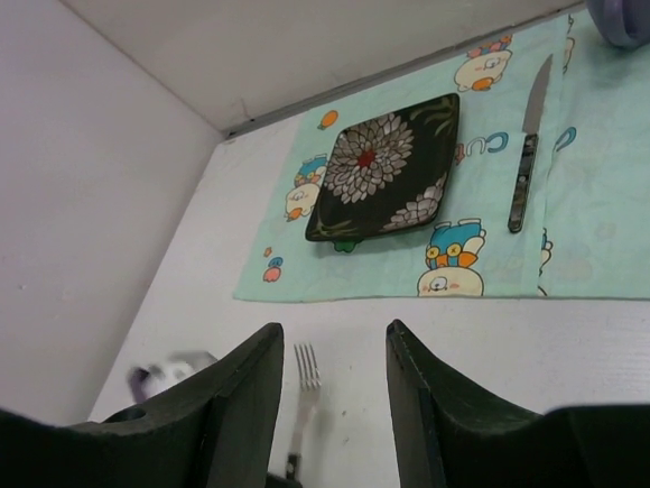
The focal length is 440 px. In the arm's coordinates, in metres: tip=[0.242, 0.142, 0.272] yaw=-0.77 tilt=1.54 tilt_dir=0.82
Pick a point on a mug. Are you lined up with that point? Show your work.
Mug: pixel (630, 22)
Where the gripper would land if lowered straight down: (551, 476)
Offset right in the image ≈ 0.186 m
Offset up in the image ≈ 0.346 m
Image right, in the arm's axes = (cos(yaw), sin(yaw)) = (cos(-0.77), sin(-0.77)) = (0.718, -0.696)
Image up, in the arm's axes = (-sin(yaw), cos(yaw)) = (0.696, 0.718)
Move = offset right × image right + offset up × image up = 0.186 × (0.718, -0.696) + 0.346 × (0.696, 0.718) = (0.374, 0.119) m
Goal = tip + move = (0.242, 0.142) + (0.374, 0.119) = (0.616, 0.261) m
Length of the move = √(0.374² + 0.119²) = 0.392 m
Lined up (within 0.02 m)? 0.392 ≥ 0.02, so no
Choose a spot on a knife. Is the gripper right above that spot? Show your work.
Knife: pixel (535, 106)
Where the gripper would land if lowered straight down: (551, 476)
Offset right in the image ≈ 0.090 m (as if seen from straight overhead; perspective puts the point's pixel left of the landing spot)
Offset up in the image ≈ 0.354 m
Image right, in the arm's axes = (cos(yaw), sin(yaw)) = (cos(-0.77), sin(-0.77)) = (0.718, -0.696)
Image up, in the arm's axes = (-sin(yaw), cos(yaw)) = (0.696, 0.718)
Move = offset right × image right + offset up × image up = 0.090 × (0.718, -0.696) + 0.354 × (0.696, 0.718) = (0.311, 0.192) m
Goal = tip + move = (0.242, 0.142) + (0.311, 0.192) = (0.553, 0.334) m
Length of the move = √(0.311² + 0.192²) = 0.365 m
Lined up (within 0.02 m)? 0.365 ≥ 0.02, so no
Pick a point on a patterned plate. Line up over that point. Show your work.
Patterned plate: pixel (390, 162)
Where the gripper would land if lowered straight down: (551, 476)
Offset right in the image ≈ -0.085 m
Offset up in the image ≈ 0.381 m
Image right, in the arm's axes = (cos(yaw), sin(yaw)) = (cos(-0.77), sin(-0.77)) = (0.718, -0.696)
Image up, in the arm's axes = (-sin(yaw), cos(yaw)) = (0.696, 0.718)
Move = offset right × image right + offset up × image up = -0.085 × (0.718, -0.696) + 0.381 × (0.696, 0.718) = (0.204, 0.333) m
Goal = tip + move = (0.242, 0.142) + (0.204, 0.333) = (0.446, 0.475) m
Length of the move = √(0.204² + 0.333²) = 0.391 m
Lined up to begin with (within 0.02 m)? 0.391 ≥ 0.02, so no
